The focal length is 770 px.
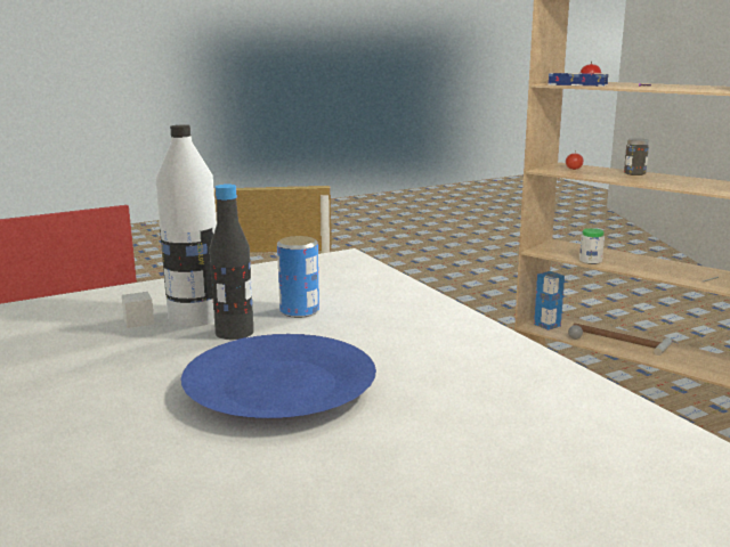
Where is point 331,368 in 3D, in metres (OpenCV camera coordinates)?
(-0.046, 0.130, 1.056)

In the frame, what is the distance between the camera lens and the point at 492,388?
3.327 ft

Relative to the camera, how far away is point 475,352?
1.12 meters

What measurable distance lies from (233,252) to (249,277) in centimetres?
5.3

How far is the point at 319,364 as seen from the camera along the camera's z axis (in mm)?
1072

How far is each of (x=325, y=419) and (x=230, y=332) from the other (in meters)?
0.29

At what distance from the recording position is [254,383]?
3.338 ft

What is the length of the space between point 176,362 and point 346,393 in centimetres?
27.3

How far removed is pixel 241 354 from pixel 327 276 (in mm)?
404

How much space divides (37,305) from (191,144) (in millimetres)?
419

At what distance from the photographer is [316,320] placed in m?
1.24

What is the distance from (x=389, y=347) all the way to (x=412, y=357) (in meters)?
0.05

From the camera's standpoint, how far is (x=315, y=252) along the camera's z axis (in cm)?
123.5

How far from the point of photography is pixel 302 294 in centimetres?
123.9

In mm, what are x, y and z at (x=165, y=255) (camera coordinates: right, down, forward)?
(-311, -28, 1196)

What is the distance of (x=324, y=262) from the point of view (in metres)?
1.54

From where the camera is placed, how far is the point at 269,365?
1072 millimetres

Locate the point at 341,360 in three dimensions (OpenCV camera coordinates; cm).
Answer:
(-3.3, 12.0, 106.6)
